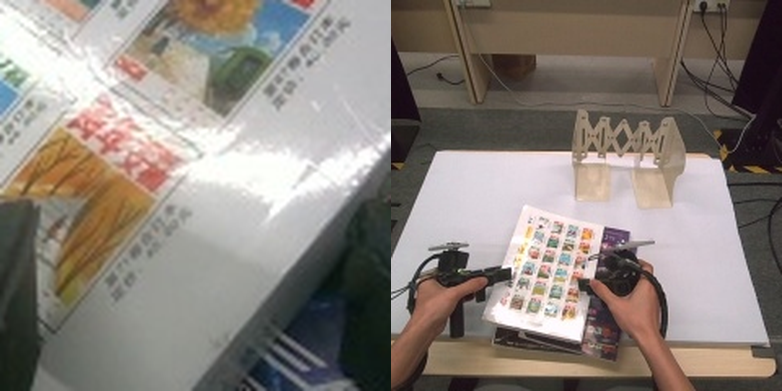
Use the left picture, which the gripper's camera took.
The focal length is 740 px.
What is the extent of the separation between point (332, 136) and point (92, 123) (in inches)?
1.59

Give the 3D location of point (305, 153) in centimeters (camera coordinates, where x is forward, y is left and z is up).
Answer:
(11.4, -1.6, 0.6)

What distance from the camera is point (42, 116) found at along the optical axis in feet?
0.422

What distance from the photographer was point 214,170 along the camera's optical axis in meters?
0.117

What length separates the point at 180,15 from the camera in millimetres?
127

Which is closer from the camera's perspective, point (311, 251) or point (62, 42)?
point (311, 251)

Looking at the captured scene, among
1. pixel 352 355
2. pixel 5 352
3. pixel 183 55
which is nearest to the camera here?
pixel 5 352

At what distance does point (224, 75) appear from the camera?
12.1cm

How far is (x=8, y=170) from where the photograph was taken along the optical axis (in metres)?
0.127

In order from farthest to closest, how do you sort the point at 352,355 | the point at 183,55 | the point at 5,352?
the point at 183,55
the point at 352,355
the point at 5,352

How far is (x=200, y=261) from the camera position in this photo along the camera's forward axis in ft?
0.368

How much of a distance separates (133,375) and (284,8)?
64 millimetres

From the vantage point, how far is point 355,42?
117mm

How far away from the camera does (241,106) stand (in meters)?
0.119

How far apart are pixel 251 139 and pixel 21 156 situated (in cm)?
4.1

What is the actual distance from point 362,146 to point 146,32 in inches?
1.68

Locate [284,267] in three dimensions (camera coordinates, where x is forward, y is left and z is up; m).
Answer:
(0.109, -0.013, -0.011)

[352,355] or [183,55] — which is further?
[183,55]

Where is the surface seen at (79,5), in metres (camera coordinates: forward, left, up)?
(0.134, 0.022, 0.035)

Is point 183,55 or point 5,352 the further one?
point 183,55

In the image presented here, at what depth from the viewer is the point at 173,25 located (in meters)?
0.127

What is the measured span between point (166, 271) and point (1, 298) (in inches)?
1.62
